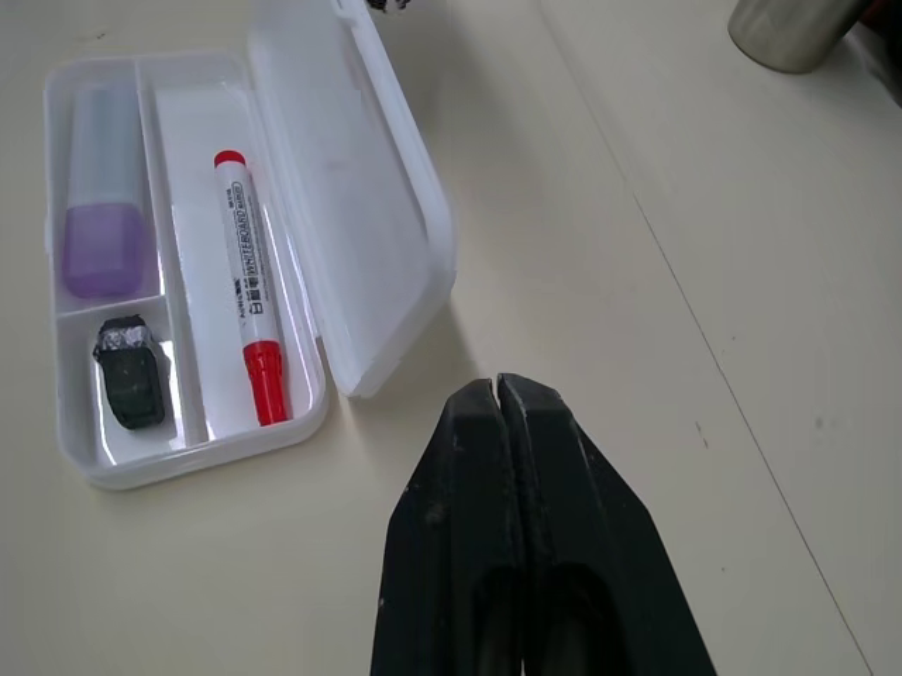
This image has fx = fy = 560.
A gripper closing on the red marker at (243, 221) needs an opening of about 14 millimeters.
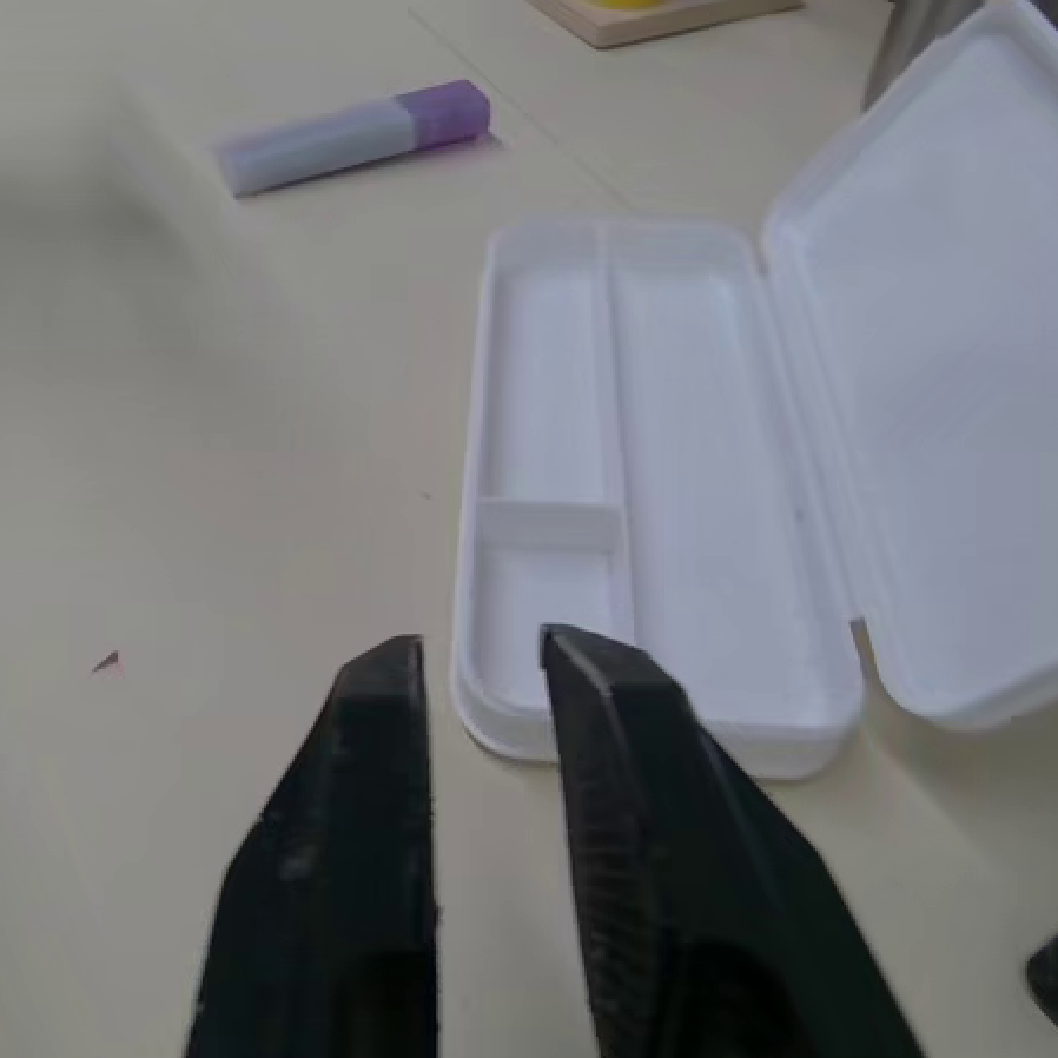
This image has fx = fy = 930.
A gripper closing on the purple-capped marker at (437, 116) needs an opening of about 23 millimeters.
